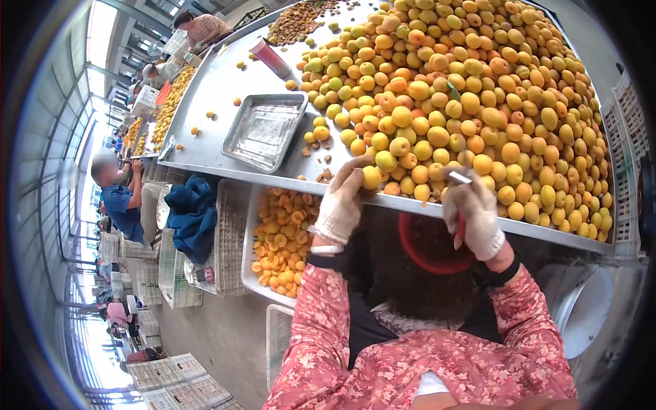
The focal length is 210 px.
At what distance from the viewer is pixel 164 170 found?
150.0 centimetres

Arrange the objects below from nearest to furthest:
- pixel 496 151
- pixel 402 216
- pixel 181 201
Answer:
pixel 496 151, pixel 402 216, pixel 181 201

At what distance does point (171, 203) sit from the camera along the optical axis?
2.297 ft

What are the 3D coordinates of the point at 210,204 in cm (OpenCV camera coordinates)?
(-52.1, -0.2, 75.7)

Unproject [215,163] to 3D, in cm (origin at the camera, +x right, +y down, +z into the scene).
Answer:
(-49.7, -17.0, 75.0)

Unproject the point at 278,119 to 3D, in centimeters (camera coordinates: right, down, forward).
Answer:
(-18.7, -27.6, 62.1)

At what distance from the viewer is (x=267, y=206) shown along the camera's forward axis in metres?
0.83

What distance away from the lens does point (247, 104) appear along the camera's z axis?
681 millimetres

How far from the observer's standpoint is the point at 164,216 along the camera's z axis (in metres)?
1.09

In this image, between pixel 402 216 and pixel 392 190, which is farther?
pixel 402 216

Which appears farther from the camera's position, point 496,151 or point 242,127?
point 242,127

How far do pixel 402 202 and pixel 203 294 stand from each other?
4.955ft

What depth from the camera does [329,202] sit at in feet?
1.12

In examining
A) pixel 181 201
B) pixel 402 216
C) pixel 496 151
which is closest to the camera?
pixel 496 151

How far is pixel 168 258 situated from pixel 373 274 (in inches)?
60.17

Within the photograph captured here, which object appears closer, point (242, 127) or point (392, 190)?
point (392, 190)

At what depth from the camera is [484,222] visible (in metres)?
0.21

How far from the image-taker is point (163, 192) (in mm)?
1071

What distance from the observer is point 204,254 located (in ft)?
2.42

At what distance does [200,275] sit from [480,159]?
1.03 metres

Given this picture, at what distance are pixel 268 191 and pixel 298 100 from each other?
0.40 m

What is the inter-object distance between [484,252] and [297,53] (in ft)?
2.93

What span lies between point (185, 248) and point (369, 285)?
78.4 centimetres
